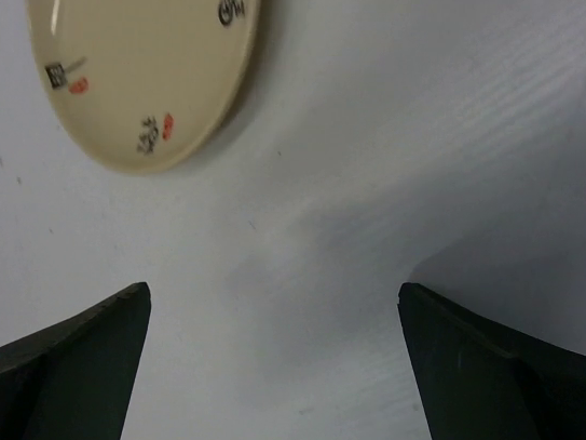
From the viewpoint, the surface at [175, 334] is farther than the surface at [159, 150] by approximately 33 mm.
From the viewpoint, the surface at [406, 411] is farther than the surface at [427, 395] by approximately 37 mm.
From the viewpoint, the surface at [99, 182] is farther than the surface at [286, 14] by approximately 84 mm.
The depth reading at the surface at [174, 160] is 186 mm.
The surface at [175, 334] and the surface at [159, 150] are 102 mm apart.
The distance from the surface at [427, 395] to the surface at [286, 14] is 142 mm.
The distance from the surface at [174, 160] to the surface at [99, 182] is 87 mm.
